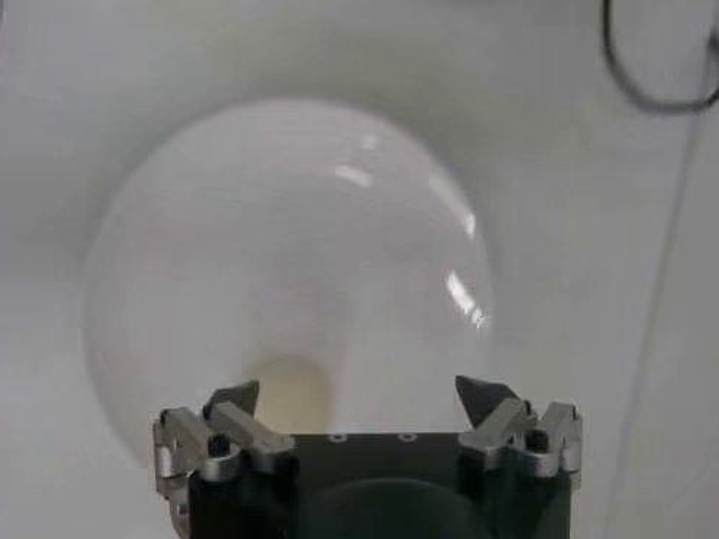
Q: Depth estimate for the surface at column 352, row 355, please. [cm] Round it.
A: 40 cm
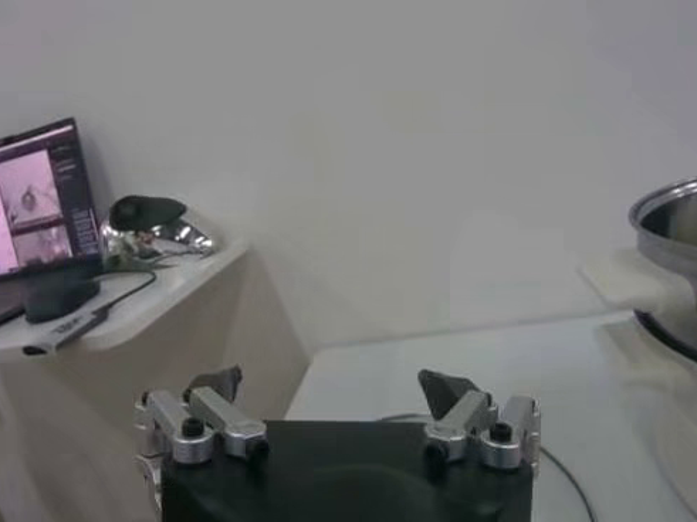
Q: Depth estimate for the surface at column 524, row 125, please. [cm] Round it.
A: 65 cm
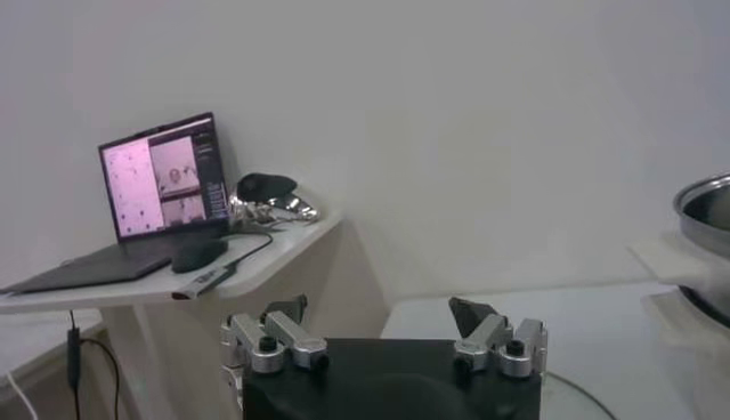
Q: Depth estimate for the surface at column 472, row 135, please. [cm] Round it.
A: 67 cm
